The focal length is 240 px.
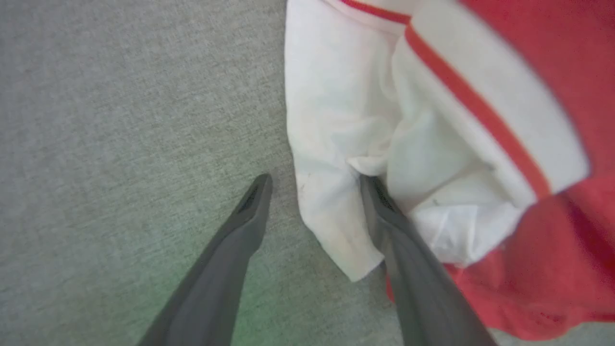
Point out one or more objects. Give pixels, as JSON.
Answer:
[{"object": "garment", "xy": [337, 143]}]

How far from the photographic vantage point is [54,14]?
0.336ft

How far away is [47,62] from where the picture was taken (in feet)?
0.320

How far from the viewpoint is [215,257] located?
0.064 metres

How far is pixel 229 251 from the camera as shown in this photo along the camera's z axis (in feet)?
0.222

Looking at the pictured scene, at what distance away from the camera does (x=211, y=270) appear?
6.1 centimetres

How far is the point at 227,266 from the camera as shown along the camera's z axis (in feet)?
0.211

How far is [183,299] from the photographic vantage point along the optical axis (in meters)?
0.054
